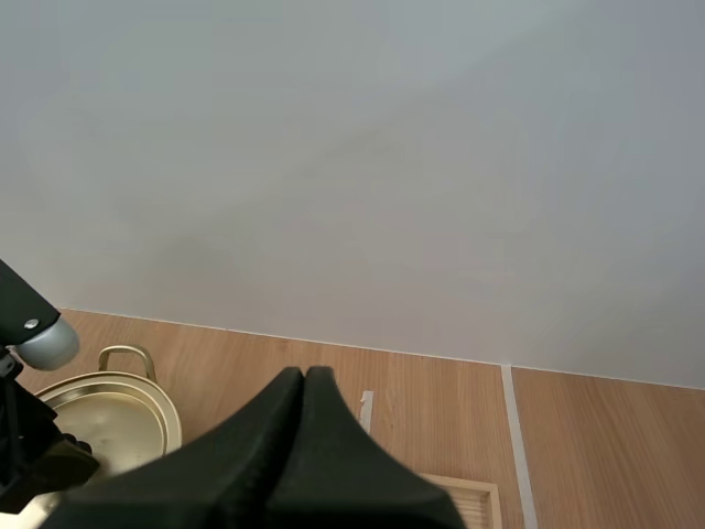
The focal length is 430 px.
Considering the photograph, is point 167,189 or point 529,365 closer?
point 167,189

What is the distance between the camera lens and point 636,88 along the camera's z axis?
274 mm

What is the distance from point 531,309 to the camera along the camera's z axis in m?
0.444

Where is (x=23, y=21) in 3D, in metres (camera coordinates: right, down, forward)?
(-0.231, -0.172, 0.296)

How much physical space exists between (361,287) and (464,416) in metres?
0.185

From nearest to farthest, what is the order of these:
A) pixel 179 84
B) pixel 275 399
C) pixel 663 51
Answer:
pixel 275 399 → pixel 663 51 → pixel 179 84

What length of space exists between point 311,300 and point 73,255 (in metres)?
0.274

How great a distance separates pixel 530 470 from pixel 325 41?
43.6cm

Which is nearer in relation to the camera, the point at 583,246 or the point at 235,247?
the point at 583,246

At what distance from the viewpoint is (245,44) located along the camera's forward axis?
28.8 cm

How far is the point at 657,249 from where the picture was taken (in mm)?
366

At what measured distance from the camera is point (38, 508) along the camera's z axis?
0.322 m

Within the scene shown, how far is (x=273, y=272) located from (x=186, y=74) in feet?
0.691

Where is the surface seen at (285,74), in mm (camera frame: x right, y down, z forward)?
(-49, -137, 299)

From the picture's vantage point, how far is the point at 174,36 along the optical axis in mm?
290

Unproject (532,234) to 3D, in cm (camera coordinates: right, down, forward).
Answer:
(15.5, -3.0, 37.2)

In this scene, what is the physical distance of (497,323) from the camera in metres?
0.468

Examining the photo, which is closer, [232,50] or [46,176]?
[232,50]

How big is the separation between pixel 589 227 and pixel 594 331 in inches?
6.07

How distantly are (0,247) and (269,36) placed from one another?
423 millimetres

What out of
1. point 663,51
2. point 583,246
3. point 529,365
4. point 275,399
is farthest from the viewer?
point 529,365

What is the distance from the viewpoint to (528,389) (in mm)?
501

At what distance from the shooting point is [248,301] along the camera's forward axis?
19.58 inches
